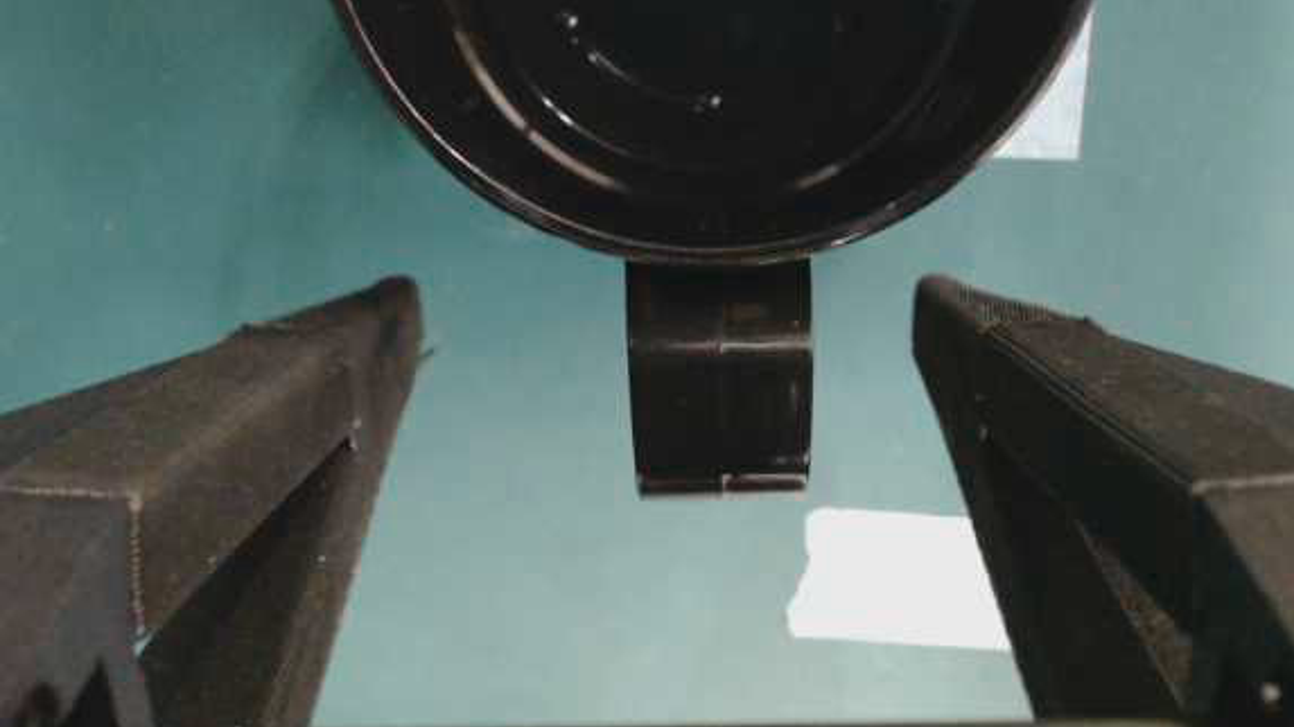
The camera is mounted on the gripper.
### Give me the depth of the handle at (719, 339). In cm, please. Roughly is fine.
13

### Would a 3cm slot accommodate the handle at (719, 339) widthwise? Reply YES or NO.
YES

